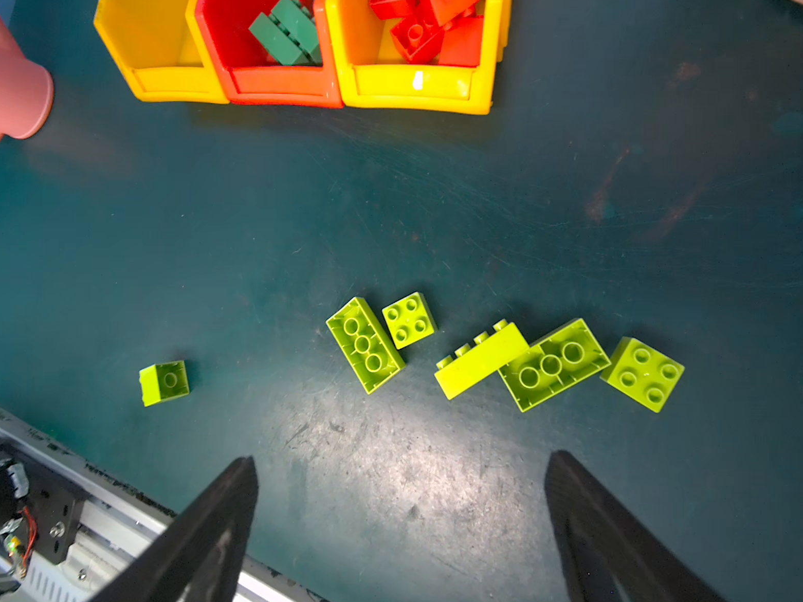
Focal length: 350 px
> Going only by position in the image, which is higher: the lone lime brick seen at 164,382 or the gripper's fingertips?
In the image, the lone lime brick seen at 164,382 appears higher than the gripper's fingertips.
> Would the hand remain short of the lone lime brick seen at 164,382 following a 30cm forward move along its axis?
nope
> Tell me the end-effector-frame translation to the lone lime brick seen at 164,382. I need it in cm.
Move 21.3cm to the left, 12.8cm down and 19.0cm forward.
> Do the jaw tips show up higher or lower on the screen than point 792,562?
In the picture, the jaw tips appear higher than point 792,562.
